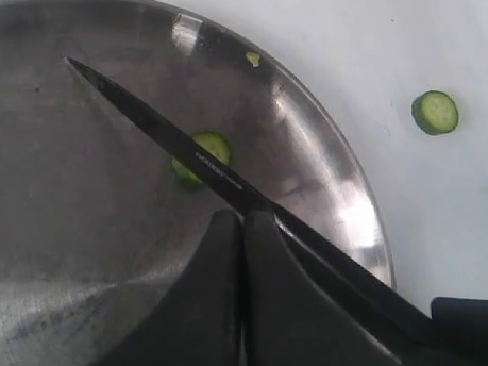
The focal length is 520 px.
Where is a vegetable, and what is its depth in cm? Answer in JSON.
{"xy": [433, 110], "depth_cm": 31.4}
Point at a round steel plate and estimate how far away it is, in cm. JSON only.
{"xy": [64, 225], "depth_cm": 22.1}
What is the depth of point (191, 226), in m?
0.243
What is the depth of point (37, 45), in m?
0.240
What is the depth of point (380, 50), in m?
0.332
